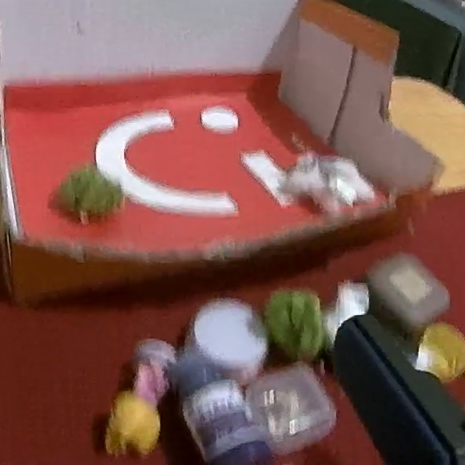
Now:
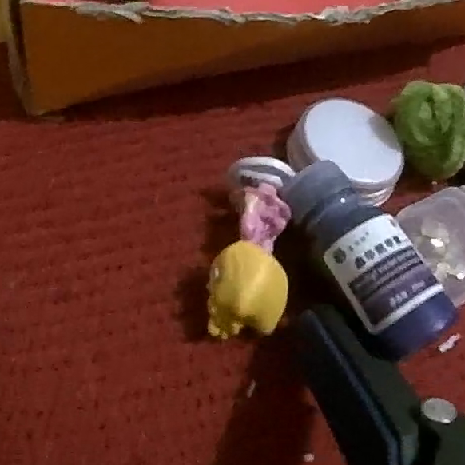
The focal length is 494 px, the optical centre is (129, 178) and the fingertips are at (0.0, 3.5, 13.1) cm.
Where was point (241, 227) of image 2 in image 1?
[134, 388]
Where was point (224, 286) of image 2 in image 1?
[115, 424]
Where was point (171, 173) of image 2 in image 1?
[101, 350]
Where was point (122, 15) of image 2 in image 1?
[72, 256]
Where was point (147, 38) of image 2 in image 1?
[89, 268]
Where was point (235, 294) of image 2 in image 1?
[120, 429]
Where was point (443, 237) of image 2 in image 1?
[290, 400]
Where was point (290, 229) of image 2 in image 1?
[169, 390]
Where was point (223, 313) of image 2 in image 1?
[114, 440]
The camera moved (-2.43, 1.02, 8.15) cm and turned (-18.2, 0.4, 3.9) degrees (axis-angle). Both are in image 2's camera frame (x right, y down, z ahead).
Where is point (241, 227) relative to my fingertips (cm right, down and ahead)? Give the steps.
Match in image 1: (134, 388)
Lens distortion: significant, but it mostly cancels in the depth
With the camera's turn undone = (134, 388) rotated by (18.2, -0.4, -3.9) degrees = (138, 219)
Parallax in x = 138 - 241 = -103 px
Pixels from centre = 138 - 129 = 9 px
Depth = (focal length * move right - pixels from centre * move ahead) / parallax = (494 * (-2.43) - 9 * 8.15) / (-103) = (-1200.42 - 73.35) / (-103) = -1273.77 / (-103) = 12.4 cm
Right of the camera = (x - centre x) * depth / focal length = (241 - 129) * 12.4 / 494 = 2.8 cm
Down from the camera = (y - centre y) * depth / focal length = (227 - 178) * 12.4 / 494 = 1.2 cm
Offset = (right, down, depth) - fingertips = (2.8, 1.2, 12.4) - (0.0, 3.5, 13.1) = (2.8, -2.3, -0.7) cm
Between the fingers? no
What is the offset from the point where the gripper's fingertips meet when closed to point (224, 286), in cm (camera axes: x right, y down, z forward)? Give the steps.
Match in image 1: (115, 424)
Lens distortion: significant, but it mostly cancels in the depth
With the camera's turn undone = (115, 424) rotated by (18.2, -0.4, -3.9) degrees = (123, 250)
Parallax in x = 123 - 224 = -101 px
Pixels from centre = 123 - 129 = -6 px
Depth = (focal length * move right - pixels from centre * move ahead) / parallax = (494 * (-2.43) - (-6) * 8.15) / (-101) = (-1200.42 - (-48.9)) / (-101) = -1151.52 / (-101) = 11.4 cm
Right of the camera: about 2.3 cm
Down from the camera: about 2.6 cm
Offset = (right, down, depth) - fingertips = (2.3, 2.6, 11.4) - (0.0, 3.5, 13.1) = (2.3, -0.9, -1.7) cm
Between the fingers? maybe
